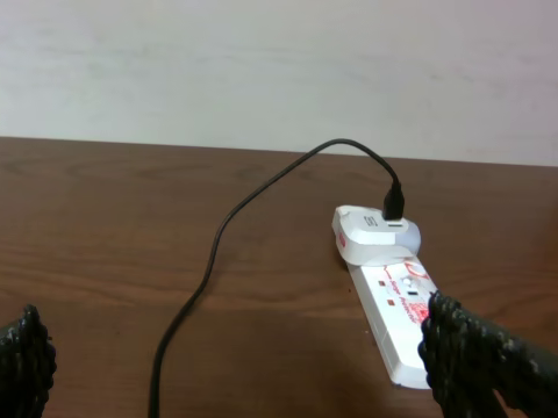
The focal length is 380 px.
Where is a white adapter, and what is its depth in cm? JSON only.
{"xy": [377, 243], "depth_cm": 32.6}
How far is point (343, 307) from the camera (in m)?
0.328
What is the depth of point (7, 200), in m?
0.458
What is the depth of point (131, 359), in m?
0.276
